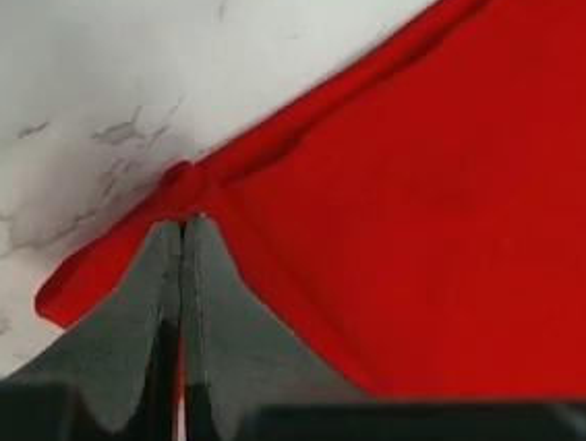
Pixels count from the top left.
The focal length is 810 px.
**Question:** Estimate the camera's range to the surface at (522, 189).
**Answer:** 11.5 inches

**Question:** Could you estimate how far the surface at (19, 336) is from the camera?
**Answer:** 7.4 inches

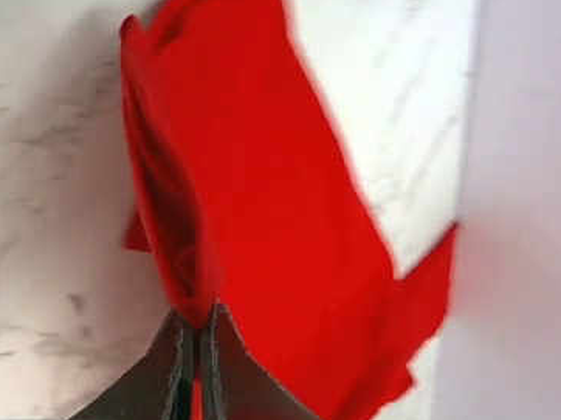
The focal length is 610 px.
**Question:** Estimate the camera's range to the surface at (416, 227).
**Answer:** 22.7 inches

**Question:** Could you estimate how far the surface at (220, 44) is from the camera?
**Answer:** 11.0 inches

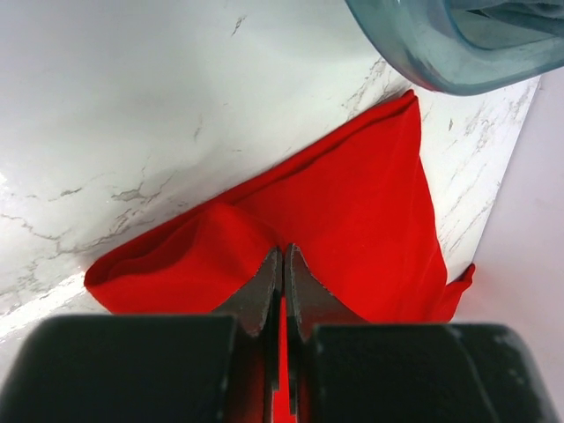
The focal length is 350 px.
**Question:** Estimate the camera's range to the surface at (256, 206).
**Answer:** 7.5 inches

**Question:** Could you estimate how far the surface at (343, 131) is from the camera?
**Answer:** 8.2 inches

